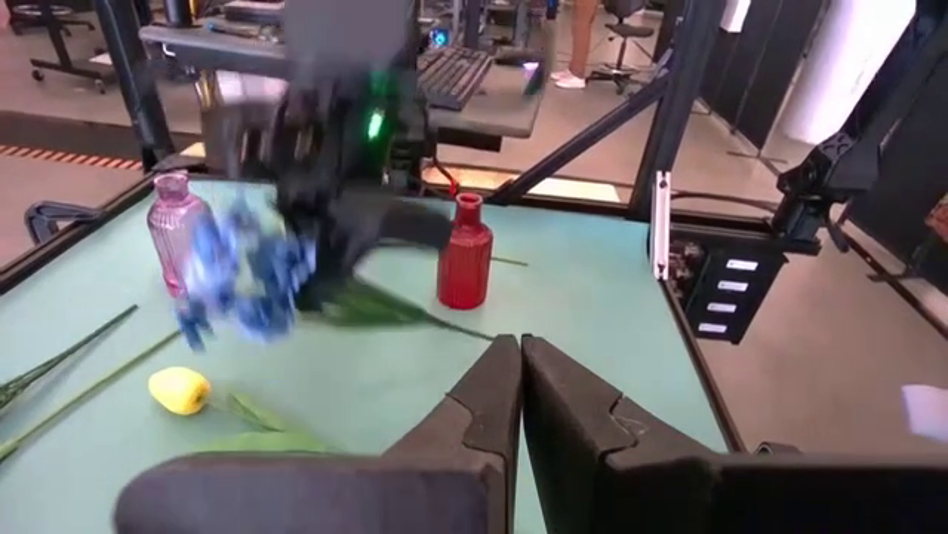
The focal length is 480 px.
Q1. Which way must the yellow tulip-like flower move, left or right in the image, to line up with the gripper?
A1. right

Q2. As seen in the frame, should the red vase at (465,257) be carried up or down to reach the yellow tulip-like flower?
A2. down

Q3. Locate the red vase first; is the yellow tulip-like flower on its left or right side in the image?
A3. left

Q4. Looking at this image, if the gripper moves 800 millimeters forward, will the fingertips stop short of the red vase?
A4. nope

